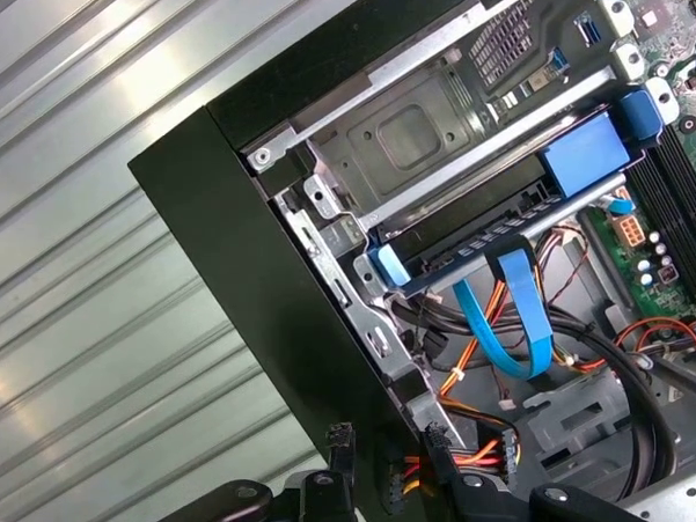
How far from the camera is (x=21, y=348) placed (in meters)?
0.37

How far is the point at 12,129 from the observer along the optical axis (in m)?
0.34

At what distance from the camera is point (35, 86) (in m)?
0.34

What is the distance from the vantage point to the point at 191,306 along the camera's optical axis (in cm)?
35.9

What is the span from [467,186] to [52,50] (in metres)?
0.33

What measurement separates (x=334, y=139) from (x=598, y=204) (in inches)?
7.00

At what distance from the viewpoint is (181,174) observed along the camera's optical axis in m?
0.17

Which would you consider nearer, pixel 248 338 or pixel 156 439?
pixel 248 338

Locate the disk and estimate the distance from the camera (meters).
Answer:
(489,213), 0.182 meters

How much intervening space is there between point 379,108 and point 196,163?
0.20m

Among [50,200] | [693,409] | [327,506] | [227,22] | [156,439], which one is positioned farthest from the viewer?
[156,439]

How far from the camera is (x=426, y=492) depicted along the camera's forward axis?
0.13 meters

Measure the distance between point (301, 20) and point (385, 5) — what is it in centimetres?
19.8

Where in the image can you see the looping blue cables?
(506, 323)

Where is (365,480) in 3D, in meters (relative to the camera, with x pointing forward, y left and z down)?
(0.178, -0.007, 0.087)

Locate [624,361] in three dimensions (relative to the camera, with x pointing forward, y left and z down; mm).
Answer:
(268, -164, 60)

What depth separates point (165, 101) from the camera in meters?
0.34

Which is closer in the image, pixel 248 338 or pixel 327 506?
pixel 327 506

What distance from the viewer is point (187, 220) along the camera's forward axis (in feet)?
0.55
